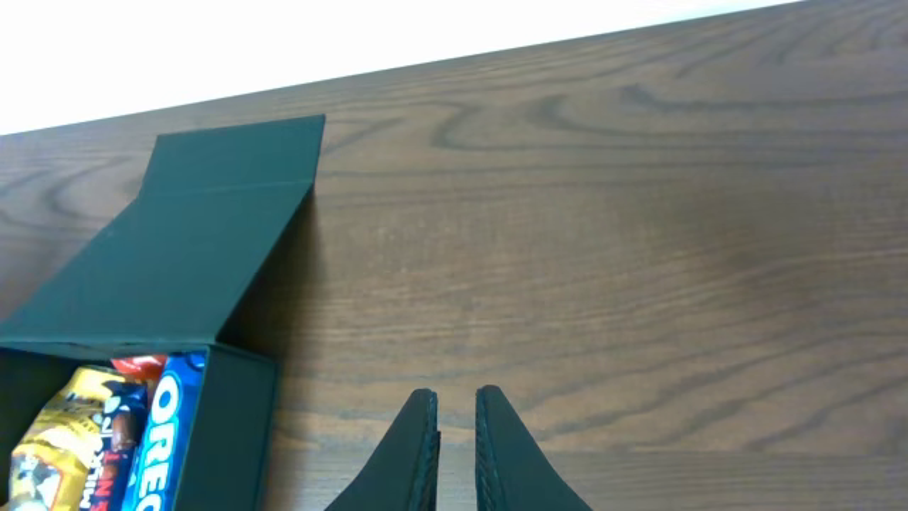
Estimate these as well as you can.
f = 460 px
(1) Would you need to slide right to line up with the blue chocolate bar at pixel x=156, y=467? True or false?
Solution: false
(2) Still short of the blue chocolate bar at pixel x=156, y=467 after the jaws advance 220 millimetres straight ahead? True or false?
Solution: false
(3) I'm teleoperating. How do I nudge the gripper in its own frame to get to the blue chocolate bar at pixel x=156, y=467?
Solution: 179 millimetres to the left / 163 millimetres down / 125 millimetres forward
